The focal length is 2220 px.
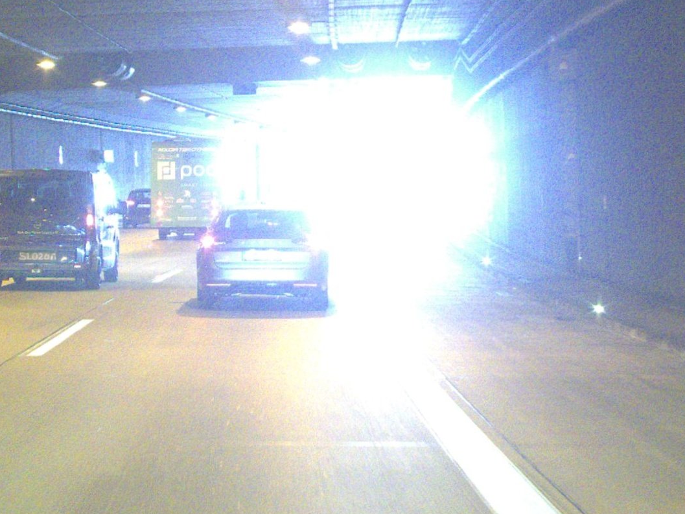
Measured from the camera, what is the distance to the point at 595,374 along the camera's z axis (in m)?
19.4

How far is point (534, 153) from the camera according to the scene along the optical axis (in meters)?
50.5

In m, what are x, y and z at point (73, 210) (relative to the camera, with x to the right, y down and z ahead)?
(-4.18, -0.71, 34.34)

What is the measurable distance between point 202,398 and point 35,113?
62762 millimetres

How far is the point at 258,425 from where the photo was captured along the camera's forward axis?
48.7ft

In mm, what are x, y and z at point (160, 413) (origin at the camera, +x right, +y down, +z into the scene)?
(-1274, 1089, 15501)

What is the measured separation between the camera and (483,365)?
790 inches

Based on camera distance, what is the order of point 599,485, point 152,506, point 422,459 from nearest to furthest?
point 152,506, point 599,485, point 422,459

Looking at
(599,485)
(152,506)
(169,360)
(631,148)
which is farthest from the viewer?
(631,148)

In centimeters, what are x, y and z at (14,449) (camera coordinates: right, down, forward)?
(-199, 116, 1340)

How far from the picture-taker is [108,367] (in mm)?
19499

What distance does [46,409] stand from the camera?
1599cm

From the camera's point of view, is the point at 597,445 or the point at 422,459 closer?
the point at 422,459

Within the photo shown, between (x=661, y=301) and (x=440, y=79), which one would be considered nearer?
(x=661, y=301)

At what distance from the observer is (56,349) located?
2195 cm

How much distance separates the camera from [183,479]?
39.5 ft

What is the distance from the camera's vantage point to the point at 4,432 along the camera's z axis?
1424cm

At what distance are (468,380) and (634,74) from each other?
1449 centimetres

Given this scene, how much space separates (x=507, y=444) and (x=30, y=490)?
351 cm

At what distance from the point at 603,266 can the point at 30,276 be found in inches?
370

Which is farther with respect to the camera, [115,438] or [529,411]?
[529,411]

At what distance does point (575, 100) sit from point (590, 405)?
24339 millimetres

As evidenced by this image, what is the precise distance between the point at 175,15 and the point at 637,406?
28.9 m
